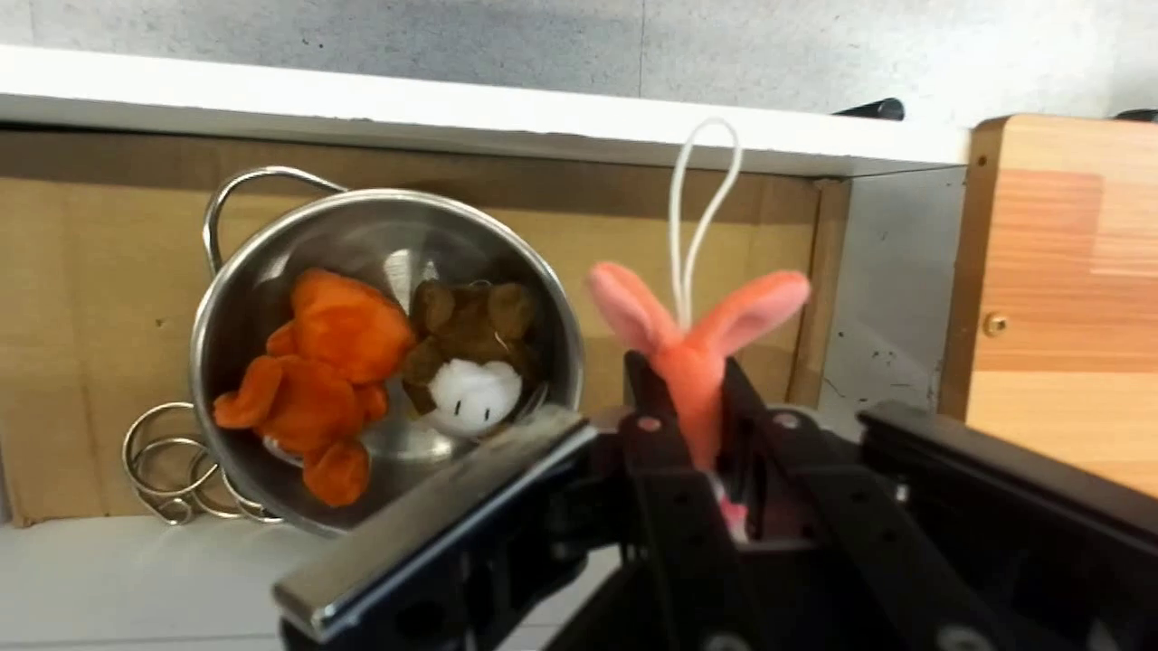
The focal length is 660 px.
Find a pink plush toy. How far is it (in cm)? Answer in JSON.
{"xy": [693, 390], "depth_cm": 14.5}
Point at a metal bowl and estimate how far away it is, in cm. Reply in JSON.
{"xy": [362, 235], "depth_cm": 23.7}
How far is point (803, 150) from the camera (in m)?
0.197
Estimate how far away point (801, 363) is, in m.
0.280
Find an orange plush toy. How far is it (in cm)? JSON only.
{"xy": [335, 363], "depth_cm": 22.2}
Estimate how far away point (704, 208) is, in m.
0.263
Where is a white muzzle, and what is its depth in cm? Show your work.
Position in the image: (475, 392)
Endpoints: (431, 395), (516, 402)
Size in the image = sqrt((516 - 431)**2 + (402 - 395)**2) = 85 px
Actual size ~ 3.0 cm
Depth = focal length * actual size / size in the image = 660 * 3.0 / 85 = 23.3 cm
